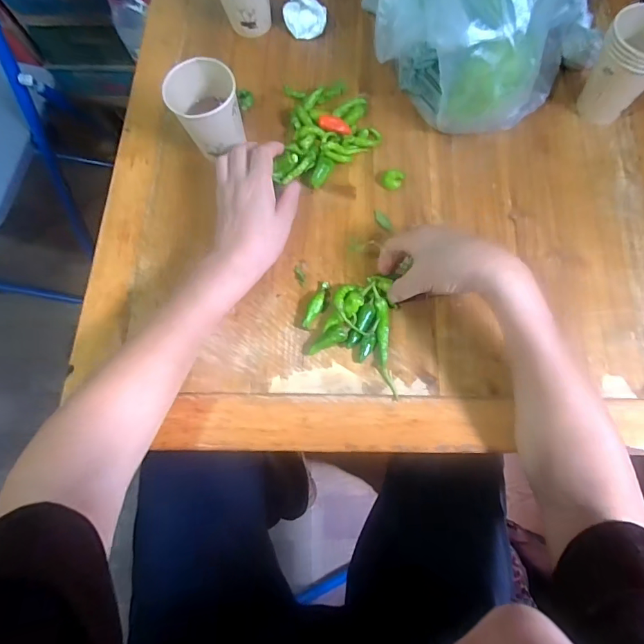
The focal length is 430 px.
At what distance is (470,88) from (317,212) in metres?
0.211

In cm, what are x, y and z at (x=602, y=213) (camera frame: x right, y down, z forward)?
(33.0, -12.7, 46.5)

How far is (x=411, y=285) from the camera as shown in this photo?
1.343ft

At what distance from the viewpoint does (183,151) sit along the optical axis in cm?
53.4

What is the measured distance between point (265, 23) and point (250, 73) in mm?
71

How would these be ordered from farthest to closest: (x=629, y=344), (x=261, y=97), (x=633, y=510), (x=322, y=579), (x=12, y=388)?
(x=12, y=388) > (x=322, y=579) > (x=261, y=97) > (x=629, y=344) > (x=633, y=510)

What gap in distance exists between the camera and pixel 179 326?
38.2 centimetres

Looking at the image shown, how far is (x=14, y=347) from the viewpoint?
127.0 cm

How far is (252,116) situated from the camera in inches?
21.28

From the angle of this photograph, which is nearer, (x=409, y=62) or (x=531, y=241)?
(x=531, y=241)

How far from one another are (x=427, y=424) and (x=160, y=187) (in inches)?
15.69

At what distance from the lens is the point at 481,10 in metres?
0.395

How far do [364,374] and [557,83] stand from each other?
448 mm

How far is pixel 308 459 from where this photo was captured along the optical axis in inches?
40.42

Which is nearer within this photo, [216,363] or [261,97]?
[216,363]

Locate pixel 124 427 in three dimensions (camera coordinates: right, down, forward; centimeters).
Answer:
(-14.4, 7.9, 34.0)

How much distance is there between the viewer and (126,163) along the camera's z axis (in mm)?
535

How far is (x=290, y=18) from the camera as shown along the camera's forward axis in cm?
55.9

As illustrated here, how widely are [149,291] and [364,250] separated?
234 millimetres

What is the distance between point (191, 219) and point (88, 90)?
956 mm

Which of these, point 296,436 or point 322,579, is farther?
point 322,579

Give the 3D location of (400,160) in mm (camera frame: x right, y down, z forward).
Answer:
(98, -194, 507)

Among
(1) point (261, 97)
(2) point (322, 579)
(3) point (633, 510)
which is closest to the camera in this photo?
(3) point (633, 510)
